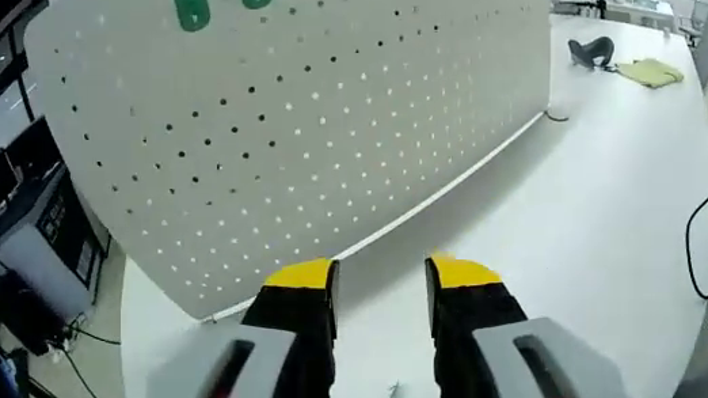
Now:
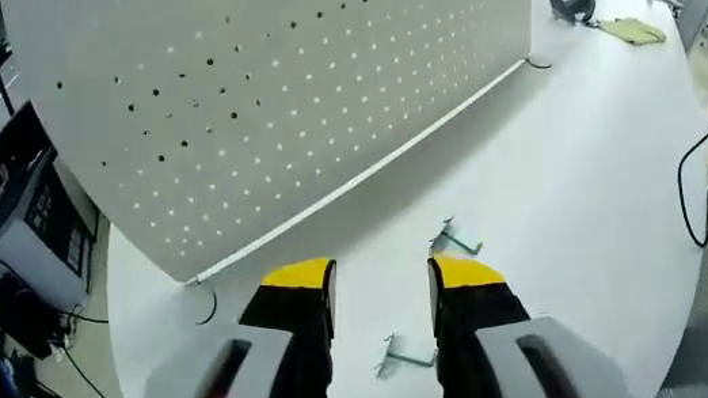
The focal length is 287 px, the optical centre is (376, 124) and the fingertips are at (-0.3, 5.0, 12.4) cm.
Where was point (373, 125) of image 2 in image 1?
[391, 187]
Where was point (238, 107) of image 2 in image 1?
[261, 171]
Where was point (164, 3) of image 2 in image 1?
[187, 68]
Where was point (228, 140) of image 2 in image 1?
[251, 201]
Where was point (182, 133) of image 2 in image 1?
[208, 194]
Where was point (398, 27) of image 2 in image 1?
[417, 91]
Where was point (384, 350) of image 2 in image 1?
[387, 397]
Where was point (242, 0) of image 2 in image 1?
[264, 69]
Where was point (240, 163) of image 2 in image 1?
[262, 221]
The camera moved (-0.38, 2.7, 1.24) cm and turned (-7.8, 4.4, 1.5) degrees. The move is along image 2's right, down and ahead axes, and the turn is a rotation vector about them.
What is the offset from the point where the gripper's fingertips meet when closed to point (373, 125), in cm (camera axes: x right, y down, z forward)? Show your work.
Match in image 1: (391, 187)
Lens distortion: small
Corrected for the turn = (391, 187) rotated by (7.8, -4.4, -1.5) degrees = (370, 147)
Disparity in y = 147 − 125 = 22 px
Pixels from centre = 147 − 124 = 23 px
Depth = (focal length × move down − pixels from centre × move ahead) ÷ disparity = (287 × 2.7 − 23 × 1.24) ÷ 22 = (774.9 − 28.52) ÷ 22 = 746.38 ÷ 22 = 33.9 cm
Right of the camera = (x − centre x) × depth ÷ focal length = (373 − 376) × 33.9 ÷ 287 = -0.4 cm
Down from the camera = (y − centre y) × depth ÷ focal length = (125 − 124) × 33.9 ÷ 287 = 0.1 cm
From the fingertips = (right, down, depth) − fingertips = (-0.4, 0.1, 33.9) − (-0.3, 5.0, 12.4) = (-0.1, -4.9, 21.5) cm
If I closed now, would that point be between the fingertips? no
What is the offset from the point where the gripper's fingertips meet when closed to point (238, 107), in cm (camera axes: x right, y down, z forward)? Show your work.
Match in image 1: (261, 171)
Lens distortion: too large to triangulate
Depth ≈ 22.5 cm
Right of the camera ≈ -11.8 cm
Down from the camera ≈ -1.4 cm
From the fingertips = (right, down, depth) − fingertips = (-11.8, -1.4, 22.5) − (-0.3, 5.0, 12.4) = (-11.5, -6.4, 10.1) cm
If I closed now, would that point be between the fingertips? no
